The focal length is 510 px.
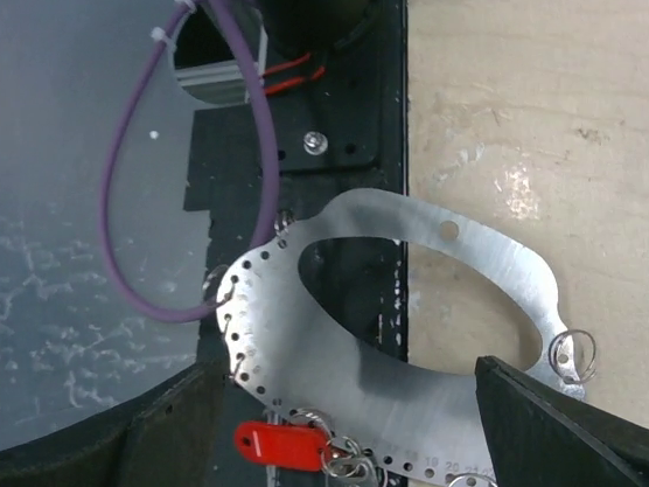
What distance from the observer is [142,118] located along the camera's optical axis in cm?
33.4

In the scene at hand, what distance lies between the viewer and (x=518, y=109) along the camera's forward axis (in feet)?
0.87

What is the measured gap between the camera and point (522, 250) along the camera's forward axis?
0.712 feet

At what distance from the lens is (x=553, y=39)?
0.27 metres

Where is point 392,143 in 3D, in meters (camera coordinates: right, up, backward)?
(0.038, 0.055, -0.279)

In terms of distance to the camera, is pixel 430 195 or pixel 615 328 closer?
pixel 615 328

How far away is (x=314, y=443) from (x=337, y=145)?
0.508ft

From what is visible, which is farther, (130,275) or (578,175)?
(130,275)

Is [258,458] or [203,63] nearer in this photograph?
[258,458]

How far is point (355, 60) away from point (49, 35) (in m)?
0.24

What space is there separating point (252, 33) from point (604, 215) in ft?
0.74

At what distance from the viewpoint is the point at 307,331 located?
0.791ft

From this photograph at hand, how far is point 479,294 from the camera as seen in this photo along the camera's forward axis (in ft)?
0.80

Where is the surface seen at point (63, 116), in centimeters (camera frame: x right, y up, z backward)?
(-17.7, 8.6, -35.7)

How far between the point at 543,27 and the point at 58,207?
311 mm

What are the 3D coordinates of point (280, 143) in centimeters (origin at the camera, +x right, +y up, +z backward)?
(-2.5, 5.7, -29.3)

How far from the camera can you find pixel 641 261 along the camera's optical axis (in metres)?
0.23

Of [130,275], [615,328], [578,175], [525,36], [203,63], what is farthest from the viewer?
[203,63]

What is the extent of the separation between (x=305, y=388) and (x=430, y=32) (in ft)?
0.70

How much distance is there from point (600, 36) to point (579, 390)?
186 mm

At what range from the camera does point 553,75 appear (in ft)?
0.87

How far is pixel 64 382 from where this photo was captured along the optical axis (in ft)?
0.96

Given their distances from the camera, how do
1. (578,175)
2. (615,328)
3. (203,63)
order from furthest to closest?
1. (203,63)
2. (578,175)
3. (615,328)
